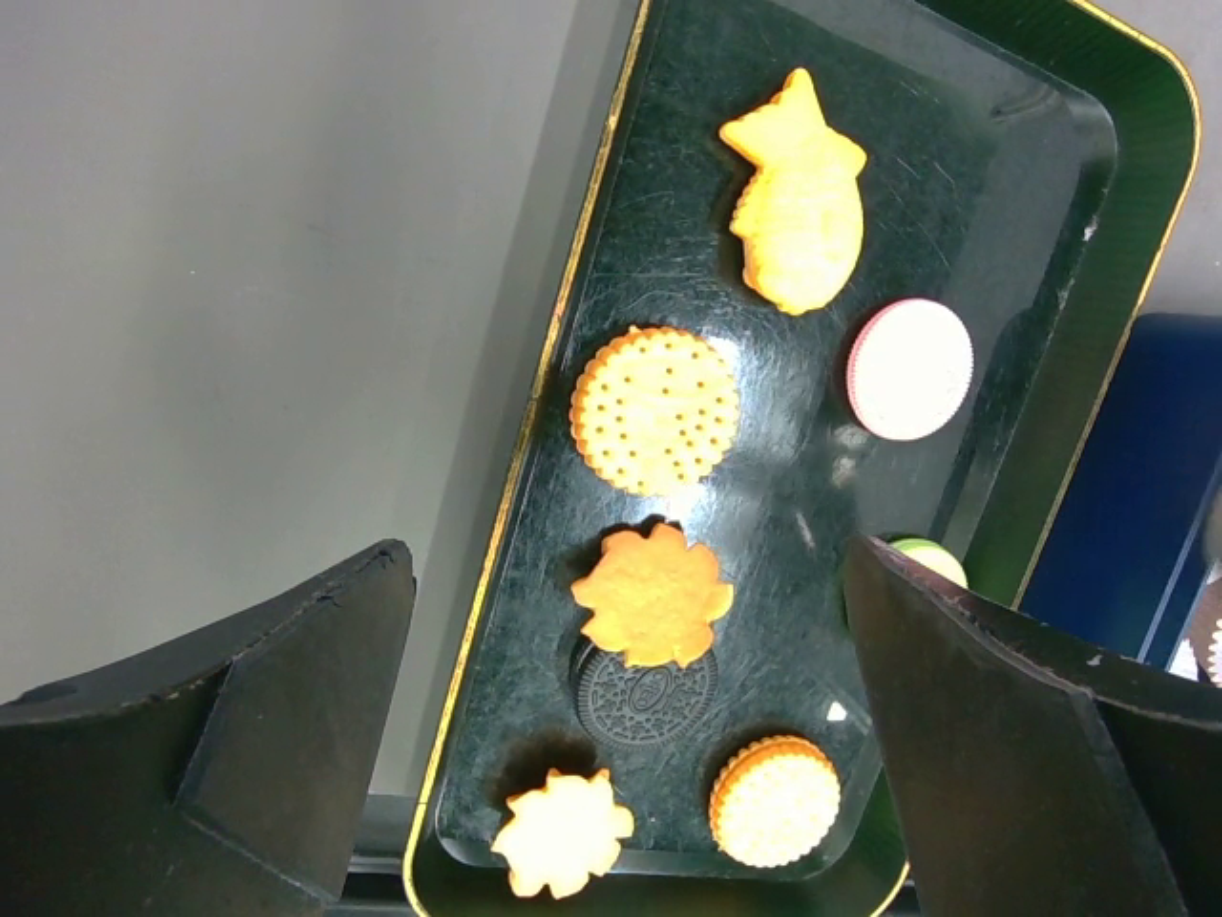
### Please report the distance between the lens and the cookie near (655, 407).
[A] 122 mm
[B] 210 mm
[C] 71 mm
B

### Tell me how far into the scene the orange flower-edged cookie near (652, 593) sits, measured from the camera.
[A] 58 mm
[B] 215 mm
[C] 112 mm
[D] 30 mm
B

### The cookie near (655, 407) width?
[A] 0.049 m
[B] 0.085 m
A

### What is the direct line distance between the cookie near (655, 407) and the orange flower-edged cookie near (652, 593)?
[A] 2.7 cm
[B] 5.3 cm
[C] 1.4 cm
B

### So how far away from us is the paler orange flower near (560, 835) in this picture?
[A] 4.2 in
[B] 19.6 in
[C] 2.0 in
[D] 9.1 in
D

